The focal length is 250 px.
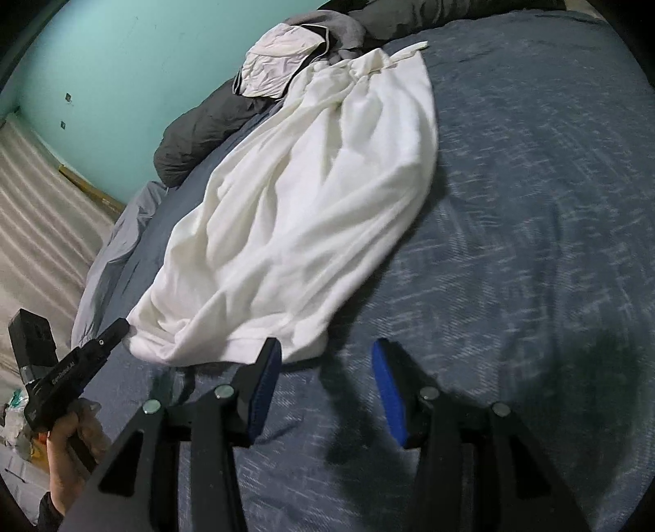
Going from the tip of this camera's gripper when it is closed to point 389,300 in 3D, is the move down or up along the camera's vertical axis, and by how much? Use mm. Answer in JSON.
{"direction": "up", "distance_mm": 27}

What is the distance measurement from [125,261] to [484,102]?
133.7cm

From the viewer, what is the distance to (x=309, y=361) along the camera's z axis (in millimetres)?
141

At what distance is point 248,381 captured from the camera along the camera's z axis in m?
0.084

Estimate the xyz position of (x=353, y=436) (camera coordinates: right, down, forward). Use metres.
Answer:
(0.012, 0.074, 0.105)

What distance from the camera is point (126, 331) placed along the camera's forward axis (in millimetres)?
182

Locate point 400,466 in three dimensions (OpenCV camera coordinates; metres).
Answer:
(0.032, 0.080, 0.085)

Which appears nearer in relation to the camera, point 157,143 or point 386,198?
point 386,198

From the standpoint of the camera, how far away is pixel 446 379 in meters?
0.095

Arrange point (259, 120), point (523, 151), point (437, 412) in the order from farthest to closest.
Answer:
point (259, 120)
point (523, 151)
point (437, 412)

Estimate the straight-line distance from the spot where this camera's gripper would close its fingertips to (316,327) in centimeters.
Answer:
1.4

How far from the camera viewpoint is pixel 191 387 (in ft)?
0.663

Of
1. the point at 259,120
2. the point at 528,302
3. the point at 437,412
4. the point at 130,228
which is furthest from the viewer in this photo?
the point at 130,228

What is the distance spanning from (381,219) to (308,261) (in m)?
0.046

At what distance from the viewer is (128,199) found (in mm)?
1440

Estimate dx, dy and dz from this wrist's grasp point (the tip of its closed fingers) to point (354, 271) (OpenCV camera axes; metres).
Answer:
(0.013, -0.042, 0.004)

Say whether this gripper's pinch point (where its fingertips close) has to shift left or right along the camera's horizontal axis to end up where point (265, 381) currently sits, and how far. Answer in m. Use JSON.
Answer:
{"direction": "left", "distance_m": 0.024}

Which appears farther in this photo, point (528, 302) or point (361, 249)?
point (361, 249)

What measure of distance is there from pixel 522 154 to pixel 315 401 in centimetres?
20.5

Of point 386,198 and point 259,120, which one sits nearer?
point 386,198

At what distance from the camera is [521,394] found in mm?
72

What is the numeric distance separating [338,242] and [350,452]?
10.8 centimetres

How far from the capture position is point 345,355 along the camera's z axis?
0.130 m

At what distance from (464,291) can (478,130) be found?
0.473 ft

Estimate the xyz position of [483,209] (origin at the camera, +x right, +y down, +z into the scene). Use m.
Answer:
(0.088, -0.041, 0.119)

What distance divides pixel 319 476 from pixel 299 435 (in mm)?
27

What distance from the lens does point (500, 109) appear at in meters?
0.150
